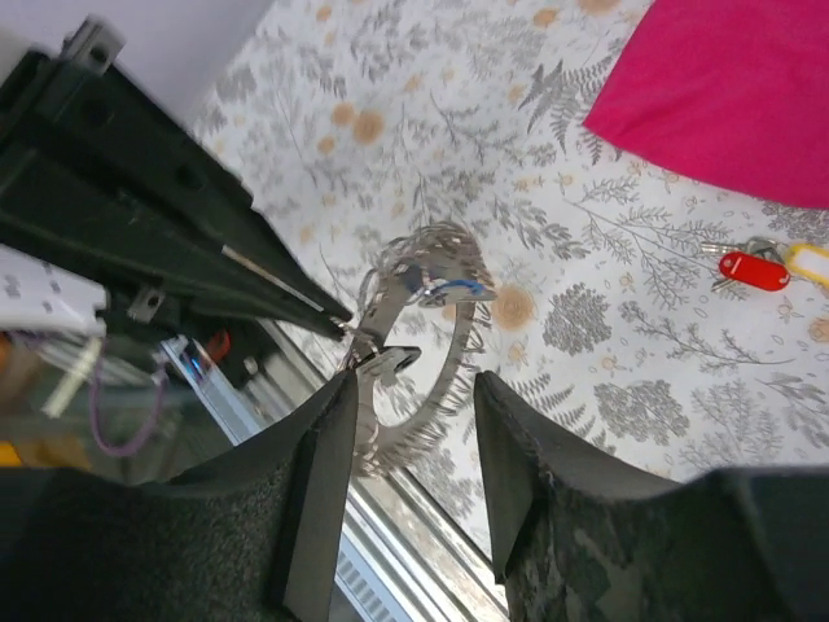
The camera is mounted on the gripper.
If someone crossed the yellow tag seen at (807, 259) over to the gripper's opposite side, would it move left or right as seen by the camera?

left

Which side edge of the image is the red tag seen at (767, 275) close to, right or left?

right

For a narrow frame that holds only half the photo, left or right, which half should go in so the yellow tag seen at (807, 259) is excluded?

left

In the camera's view, which direction should the gripper travel to get farther from the red tag seen at (767, 275), right or left?

left

